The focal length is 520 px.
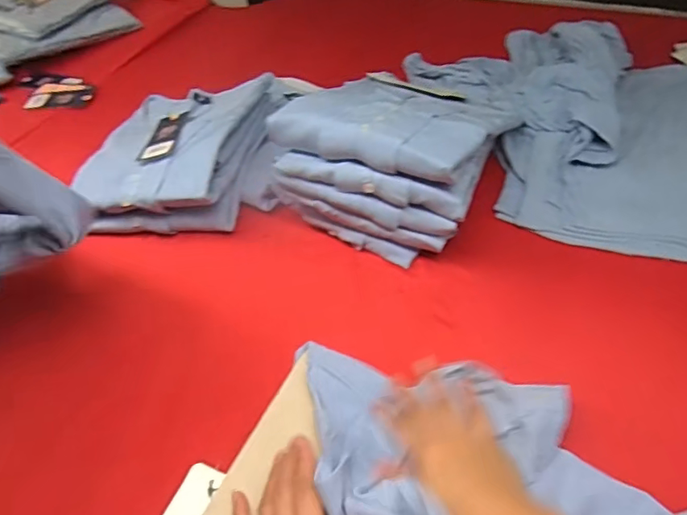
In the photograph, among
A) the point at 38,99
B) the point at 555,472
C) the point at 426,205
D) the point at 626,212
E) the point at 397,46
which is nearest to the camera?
the point at 555,472

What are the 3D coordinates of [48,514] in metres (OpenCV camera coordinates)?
(-0.243, 0.213, 0.443)

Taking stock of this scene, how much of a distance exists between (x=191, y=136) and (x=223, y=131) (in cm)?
4.4

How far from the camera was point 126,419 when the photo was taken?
492mm

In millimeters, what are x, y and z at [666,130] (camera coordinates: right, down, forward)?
(420, -165, 652)

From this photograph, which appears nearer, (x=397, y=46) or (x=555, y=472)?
(x=555, y=472)

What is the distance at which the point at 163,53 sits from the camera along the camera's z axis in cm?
104.7

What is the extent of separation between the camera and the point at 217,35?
108.4 centimetres

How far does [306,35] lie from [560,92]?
0.606 meters

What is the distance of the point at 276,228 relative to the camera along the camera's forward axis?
643 mm

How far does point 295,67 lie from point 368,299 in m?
0.648

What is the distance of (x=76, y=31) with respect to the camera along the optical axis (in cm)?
103.8

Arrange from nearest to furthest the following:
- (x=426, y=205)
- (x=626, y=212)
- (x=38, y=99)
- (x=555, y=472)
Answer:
1. (x=555, y=472)
2. (x=426, y=205)
3. (x=626, y=212)
4. (x=38, y=99)

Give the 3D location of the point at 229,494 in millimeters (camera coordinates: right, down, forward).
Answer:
(-94, 198, 438)

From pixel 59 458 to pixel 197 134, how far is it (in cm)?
38.7

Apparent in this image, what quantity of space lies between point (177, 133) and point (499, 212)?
0.421 meters

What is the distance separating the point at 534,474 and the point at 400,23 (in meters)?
0.968

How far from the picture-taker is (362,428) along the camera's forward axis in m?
0.443

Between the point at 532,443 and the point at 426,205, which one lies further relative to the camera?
the point at 426,205

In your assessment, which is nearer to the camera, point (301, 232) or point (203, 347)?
point (203, 347)

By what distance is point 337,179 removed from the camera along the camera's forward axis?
1.770 ft

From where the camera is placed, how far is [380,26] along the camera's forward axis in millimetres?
1105

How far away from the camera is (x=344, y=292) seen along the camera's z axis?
0.568 metres
